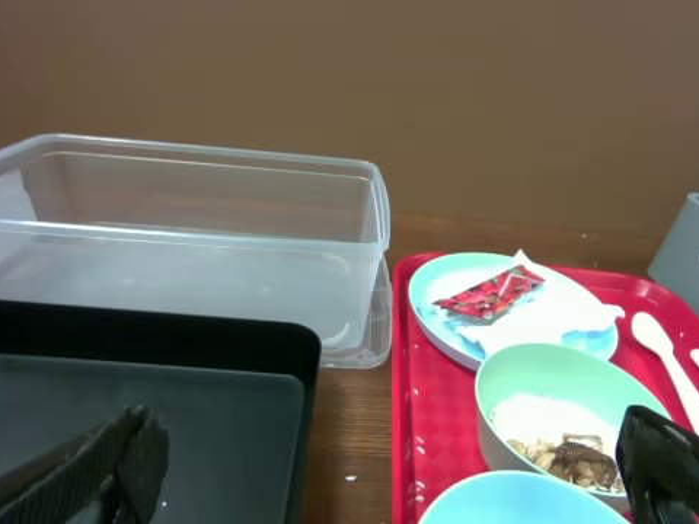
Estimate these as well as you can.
**So how far is pixel column 417, row 307 from pixel column 91, row 93? Give it in millimeters. Tell me briefly.**
I get 432 millimeters.

**Along the viewing direction, how far away is pixel column 91, row 93? Give it in millimeters. Tell me briefly.**
About 544 millimeters from the camera.

**Estimate the camera's range to pixel column 63, row 460. Give it in millimeters. Tell me briefly.**
Estimated at 73 millimeters.

**Pixel column 115, row 495 or pixel column 48, row 444, which one's closer? Tell me briefly.**
Going with pixel column 115, row 495.

**Tell me the distance from the viewpoint to pixel column 417, row 307. Give it in millimeters. Tell me briefly.**
Looks like 401 millimeters.

